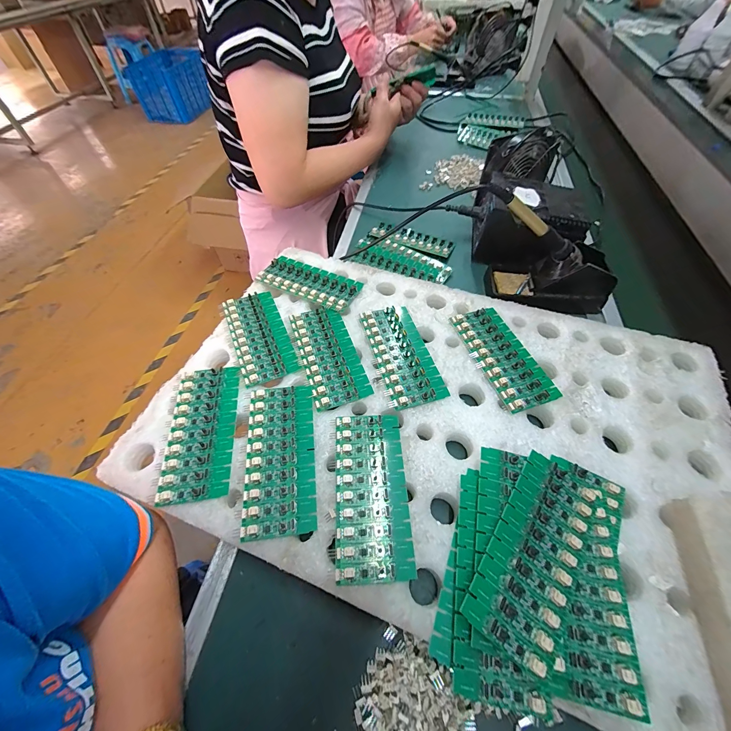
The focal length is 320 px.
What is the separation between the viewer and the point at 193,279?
166.6cm

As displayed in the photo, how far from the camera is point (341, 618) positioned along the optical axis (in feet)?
0.845

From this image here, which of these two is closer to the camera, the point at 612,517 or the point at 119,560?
the point at 119,560

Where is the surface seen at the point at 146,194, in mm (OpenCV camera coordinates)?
(-1515, -1178, 2189)

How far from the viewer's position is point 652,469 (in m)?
0.287

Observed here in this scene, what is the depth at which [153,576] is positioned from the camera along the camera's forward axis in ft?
0.837

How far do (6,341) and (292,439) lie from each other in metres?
1.866

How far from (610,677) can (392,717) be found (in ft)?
0.477

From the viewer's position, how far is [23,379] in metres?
1.298

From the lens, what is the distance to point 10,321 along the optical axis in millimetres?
1466

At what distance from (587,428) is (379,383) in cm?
21.0

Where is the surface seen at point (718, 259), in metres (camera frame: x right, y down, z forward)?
(0.521, -0.157, 0.468)

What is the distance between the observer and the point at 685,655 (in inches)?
8.53

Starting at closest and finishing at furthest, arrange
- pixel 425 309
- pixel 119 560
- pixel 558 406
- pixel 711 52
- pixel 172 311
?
pixel 119 560 → pixel 558 406 → pixel 425 309 → pixel 711 52 → pixel 172 311

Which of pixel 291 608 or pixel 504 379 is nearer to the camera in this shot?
pixel 291 608

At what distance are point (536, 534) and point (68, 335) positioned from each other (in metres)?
1.917

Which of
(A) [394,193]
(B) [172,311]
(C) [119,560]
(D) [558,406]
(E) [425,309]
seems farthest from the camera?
(B) [172,311]

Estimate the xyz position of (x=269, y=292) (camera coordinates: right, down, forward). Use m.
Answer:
(-0.129, -0.099, 0.426)

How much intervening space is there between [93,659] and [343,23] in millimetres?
1688

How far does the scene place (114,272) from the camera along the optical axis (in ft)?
5.529

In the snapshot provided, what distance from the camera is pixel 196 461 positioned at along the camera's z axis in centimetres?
29.5

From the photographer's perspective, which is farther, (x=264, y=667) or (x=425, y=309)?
(x=425, y=309)

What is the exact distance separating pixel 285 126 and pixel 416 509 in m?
0.600
